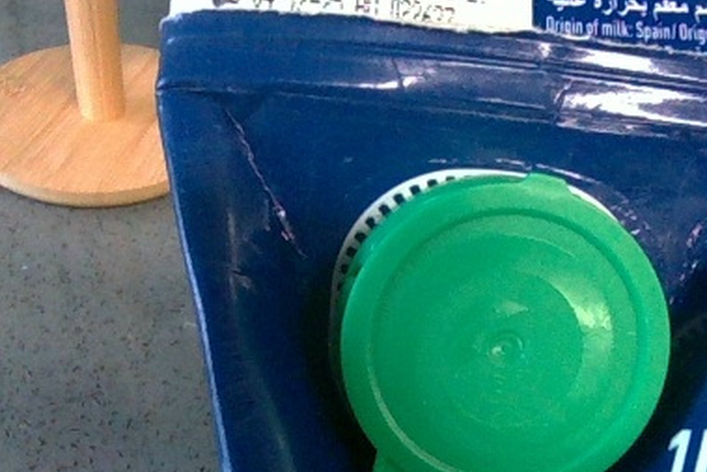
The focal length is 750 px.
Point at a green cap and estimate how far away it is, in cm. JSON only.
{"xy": [504, 334], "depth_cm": 6.7}
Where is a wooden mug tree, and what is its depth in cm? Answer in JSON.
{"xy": [62, 125], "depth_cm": 35.2}
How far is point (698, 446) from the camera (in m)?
0.069
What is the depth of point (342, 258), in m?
0.075
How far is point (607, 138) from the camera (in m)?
0.074
